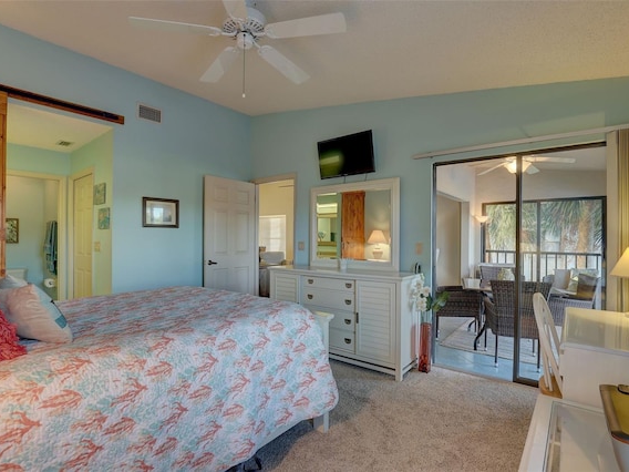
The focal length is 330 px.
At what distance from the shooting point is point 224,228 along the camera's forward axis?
4.35 meters

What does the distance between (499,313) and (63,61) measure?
4.74 metres

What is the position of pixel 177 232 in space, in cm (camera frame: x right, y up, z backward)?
(-163, 5, -397)

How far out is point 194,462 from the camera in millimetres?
1485

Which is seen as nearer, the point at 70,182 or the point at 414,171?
the point at 414,171

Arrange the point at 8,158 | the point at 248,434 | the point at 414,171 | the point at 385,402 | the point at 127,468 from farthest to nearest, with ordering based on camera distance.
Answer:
the point at 8,158 > the point at 414,171 > the point at 385,402 > the point at 248,434 > the point at 127,468

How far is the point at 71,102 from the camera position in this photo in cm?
315

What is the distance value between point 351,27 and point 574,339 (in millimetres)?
2375

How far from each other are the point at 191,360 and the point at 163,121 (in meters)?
3.22

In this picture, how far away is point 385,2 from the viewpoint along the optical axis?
81.8 inches

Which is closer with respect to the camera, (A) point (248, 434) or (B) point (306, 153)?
(A) point (248, 434)

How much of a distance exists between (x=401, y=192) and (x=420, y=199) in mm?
223

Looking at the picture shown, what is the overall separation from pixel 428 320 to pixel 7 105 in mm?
4232

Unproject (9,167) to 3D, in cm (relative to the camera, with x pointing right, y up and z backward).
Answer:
(-372, 83, -410)

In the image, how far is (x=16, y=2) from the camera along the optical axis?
2.45 meters

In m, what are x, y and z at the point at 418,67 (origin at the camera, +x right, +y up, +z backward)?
(0.89, 1.45, -2.81)

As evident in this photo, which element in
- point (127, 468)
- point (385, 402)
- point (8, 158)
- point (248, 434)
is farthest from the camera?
point (8, 158)

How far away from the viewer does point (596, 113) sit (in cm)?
256

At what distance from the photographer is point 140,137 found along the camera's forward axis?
364 cm

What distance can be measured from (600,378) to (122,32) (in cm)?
392

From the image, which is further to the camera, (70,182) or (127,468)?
(70,182)

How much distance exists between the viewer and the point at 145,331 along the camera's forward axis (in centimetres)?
155

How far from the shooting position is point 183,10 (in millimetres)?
2386
